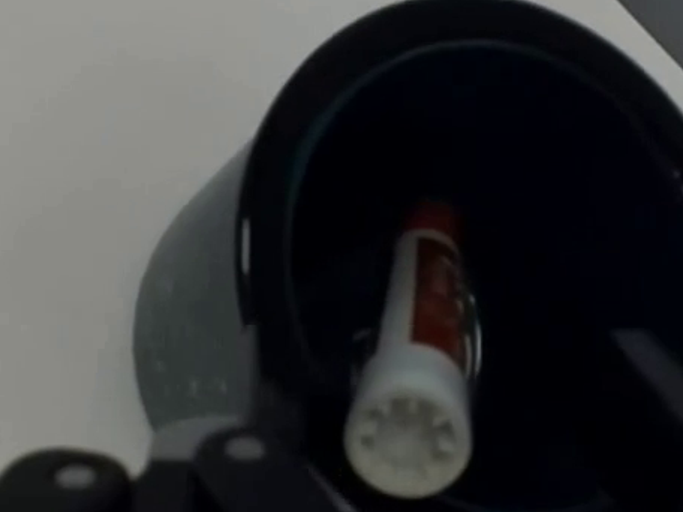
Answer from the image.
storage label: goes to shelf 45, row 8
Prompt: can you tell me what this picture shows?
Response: a dark cup on a pale surface with a white and red marker standing in it, and part of a gripper at the bottom edge.

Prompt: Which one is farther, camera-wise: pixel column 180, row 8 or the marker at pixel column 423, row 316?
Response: Pixel column 180, row 8.

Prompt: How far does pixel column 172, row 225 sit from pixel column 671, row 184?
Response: Approximately 0.108 meters.

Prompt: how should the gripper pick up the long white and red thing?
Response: pinch it gently near its white end

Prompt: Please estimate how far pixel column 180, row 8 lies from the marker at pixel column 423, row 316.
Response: Approximately 0.131 meters.

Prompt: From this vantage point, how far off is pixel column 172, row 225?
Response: Approximately 0.252 meters.

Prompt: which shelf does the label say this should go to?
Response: it should go to shelf 45.

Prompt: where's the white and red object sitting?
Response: it's inside the dark cup.

